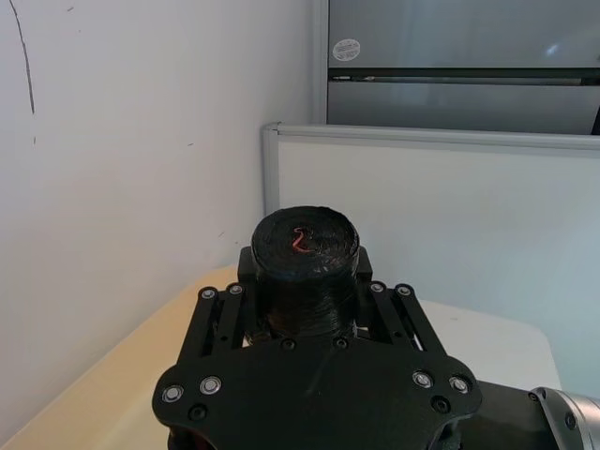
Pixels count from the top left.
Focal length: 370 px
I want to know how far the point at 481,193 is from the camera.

24.4 inches

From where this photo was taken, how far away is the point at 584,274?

24.5 inches

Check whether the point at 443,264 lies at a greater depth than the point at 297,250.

Yes

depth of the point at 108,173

15.4 inches

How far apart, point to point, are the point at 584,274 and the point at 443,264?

8.9 inches

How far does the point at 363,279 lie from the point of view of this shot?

6.2 inches

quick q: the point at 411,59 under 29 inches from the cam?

No

